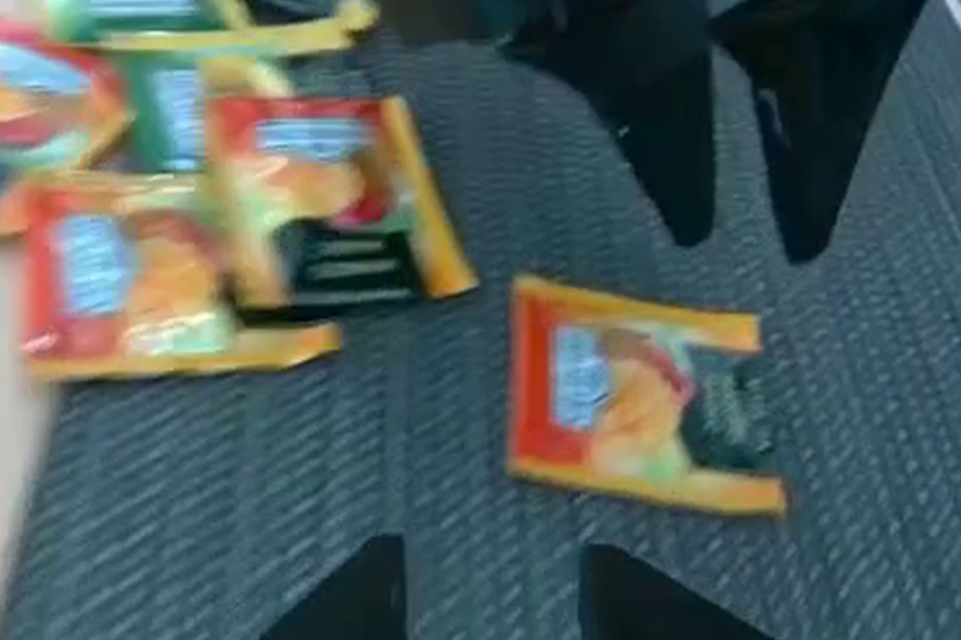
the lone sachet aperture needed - 0.073 m.
